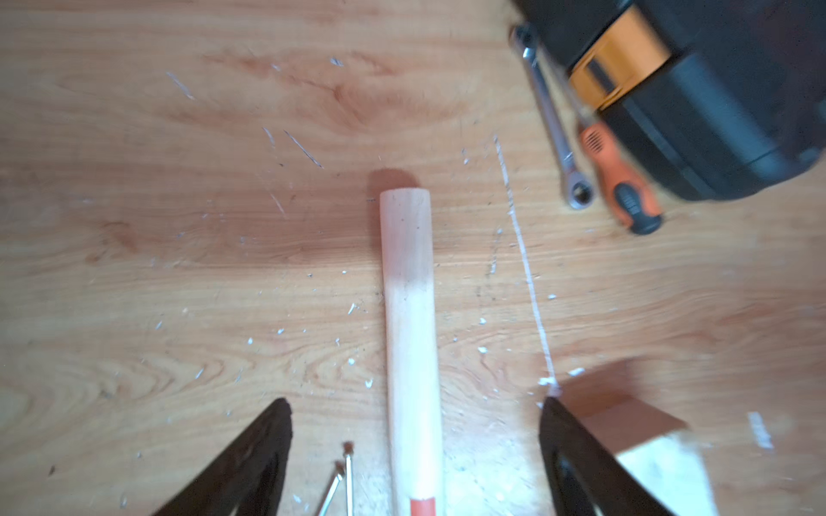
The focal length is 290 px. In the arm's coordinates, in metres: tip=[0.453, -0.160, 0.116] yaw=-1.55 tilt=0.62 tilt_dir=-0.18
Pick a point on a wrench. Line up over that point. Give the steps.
Wrench: pixel (577, 190)
Where the gripper would land: (398, 356)
Gap right in the picture ≈ 0.136 m
Gap up in the picture ≈ 0.107 m
Picture right, in the arm's axes = (cos(yaw), sin(yaw)) = (cos(-1.55), sin(-1.55)) = (0.021, -1.000)
Picture up, in the arm's axes = (-sin(yaw), cos(yaw)) = (1.000, 0.021)
Move = gap right × picture right + gap up × picture up = 0.136 × (0.021, -1.000) + 0.107 × (1.000, 0.021) = (0.110, -0.134) m
Goal = tip + move = (0.453, -0.160) + (0.110, -0.134) = (0.563, -0.294) m
Length of the move = √(0.110² + (-0.134)²) = 0.173 m
Lined up already (within 0.02 m)? 0.173 ≥ 0.02, so no
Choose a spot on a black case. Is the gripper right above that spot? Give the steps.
Black case: pixel (721, 124)
Where the gripper would land: (398, 356)
Gap right in the picture ≈ 0.188 m
Gap up in the picture ≈ 0.128 m
Picture right, in the arm's axes = (cos(yaw), sin(yaw)) = (cos(-1.55), sin(-1.55)) = (0.021, -1.000)
Picture up, in the arm's axes = (-sin(yaw), cos(yaw)) = (1.000, 0.021)
Move = gap right × picture right + gap up × picture up = 0.188 × (0.021, -1.000) + 0.128 × (1.000, 0.021) = (0.132, -0.185) m
Goal = tip + move = (0.453, -0.160) + (0.132, -0.185) = (0.585, -0.345) m
Length of the move = √(0.132² + (-0.185)²) = 0.227 m
Lined up (within 0.02 m)? 0.227 ≥ 0.02, so no
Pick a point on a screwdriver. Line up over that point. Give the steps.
Screwdriver: pixel (626, 190)
Where the gripper would land: (398, 356)
Gap right in the picture ≈ 0.160 m
Gap up in the picture ≈ 0.102 m
Picture right, in the arm's axes = (cos(yaw), sin(yaw)) = (cos(-1.55), sin(-1.55)) = (0.021, -1.000)
Picture up, in the arm's axes = (-sin(yaw), cos(yaw)) = (1.000, 0.021)
Move = gap right × picture right + gap up × picture up = 0.160 × (0.021, -1.000) + 0.102 × (1.000, 0.021) = (0.105, -0.158) m
Goal = tip + move = (0.453, -0.160) + (0.105, -0.158) = (0.558, -0.318) m
Length of the move = √(0.105² + (-0.158)²) = 0.190 m
Lined up already (within 0.02 m)? 0.190 ≥ 0.02, so no
